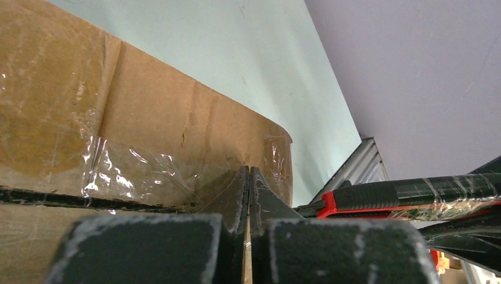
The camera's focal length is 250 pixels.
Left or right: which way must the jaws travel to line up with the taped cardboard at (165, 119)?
Left
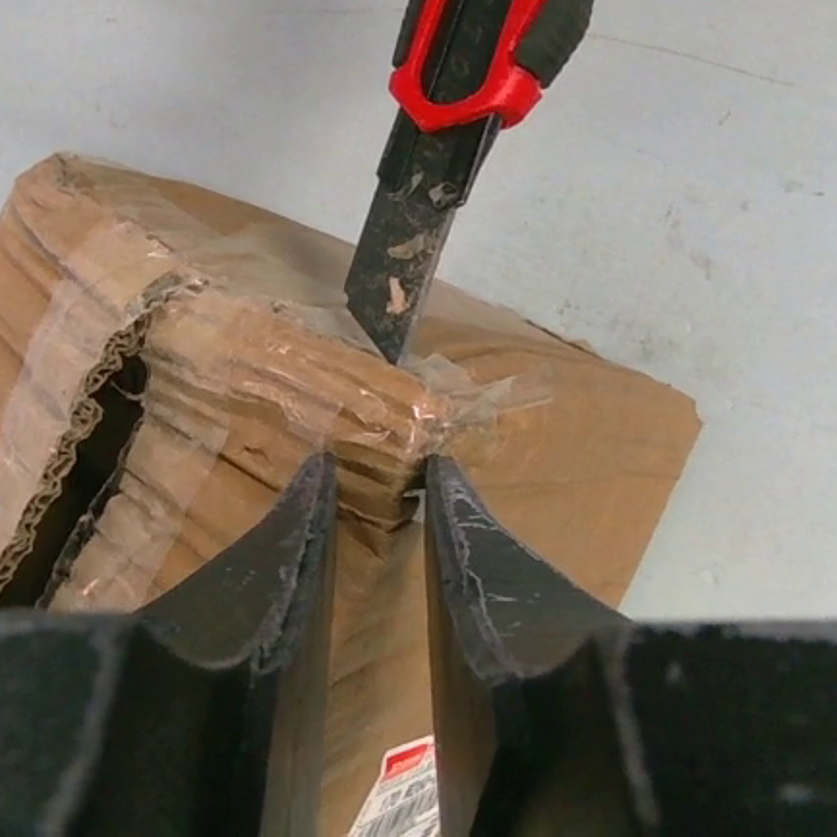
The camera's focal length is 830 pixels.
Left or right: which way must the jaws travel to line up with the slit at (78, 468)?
Left
